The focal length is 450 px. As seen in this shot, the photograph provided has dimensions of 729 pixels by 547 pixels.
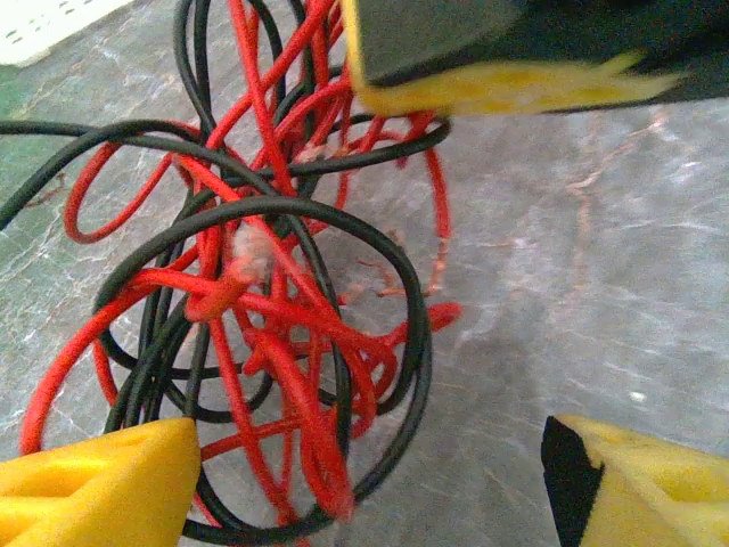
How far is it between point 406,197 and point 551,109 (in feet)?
0.347

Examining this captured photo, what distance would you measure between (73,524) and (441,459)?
0.343 feet

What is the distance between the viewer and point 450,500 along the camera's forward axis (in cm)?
13.4

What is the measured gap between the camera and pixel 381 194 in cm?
18.6

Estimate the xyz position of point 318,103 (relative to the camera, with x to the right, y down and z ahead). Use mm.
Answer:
(-10, -43, 111)

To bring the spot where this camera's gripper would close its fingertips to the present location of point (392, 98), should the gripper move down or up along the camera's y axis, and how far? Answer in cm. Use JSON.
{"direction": "up", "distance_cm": 6.6}

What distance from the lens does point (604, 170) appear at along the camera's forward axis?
0.178 meters

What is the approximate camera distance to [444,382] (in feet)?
0.491

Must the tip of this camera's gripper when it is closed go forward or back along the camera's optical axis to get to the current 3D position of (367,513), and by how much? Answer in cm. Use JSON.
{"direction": "forward", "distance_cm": 4.1}

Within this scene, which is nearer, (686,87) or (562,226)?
(686,87)

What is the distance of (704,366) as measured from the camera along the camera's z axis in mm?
142

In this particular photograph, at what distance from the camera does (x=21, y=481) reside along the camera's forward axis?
2.76 inches

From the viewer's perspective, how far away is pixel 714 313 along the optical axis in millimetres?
149

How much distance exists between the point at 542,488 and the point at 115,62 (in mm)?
286

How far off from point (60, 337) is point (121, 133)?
0.344ft

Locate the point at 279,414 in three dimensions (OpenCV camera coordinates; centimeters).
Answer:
(-2.7, 4.7, 15.1)

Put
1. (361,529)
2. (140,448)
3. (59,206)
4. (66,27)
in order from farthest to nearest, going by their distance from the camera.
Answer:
(66,27)
(59,206)
(361,529)
(140,448)

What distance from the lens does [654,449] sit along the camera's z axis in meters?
0.073

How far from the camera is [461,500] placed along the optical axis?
0.438 feet

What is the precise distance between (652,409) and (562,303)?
0.137 ft

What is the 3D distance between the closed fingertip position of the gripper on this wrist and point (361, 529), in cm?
5.7

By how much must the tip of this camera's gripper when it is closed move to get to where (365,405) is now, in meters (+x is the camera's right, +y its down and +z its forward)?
(0.000, -0.005, 0.010)

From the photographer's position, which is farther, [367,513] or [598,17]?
[367,513]

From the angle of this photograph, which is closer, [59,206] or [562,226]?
[562,226]

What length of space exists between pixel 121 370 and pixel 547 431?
0.146 m

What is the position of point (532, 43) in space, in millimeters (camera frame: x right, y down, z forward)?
(19, -26, 49)

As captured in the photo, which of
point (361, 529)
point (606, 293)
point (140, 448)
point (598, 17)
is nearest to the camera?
point (598, 17)
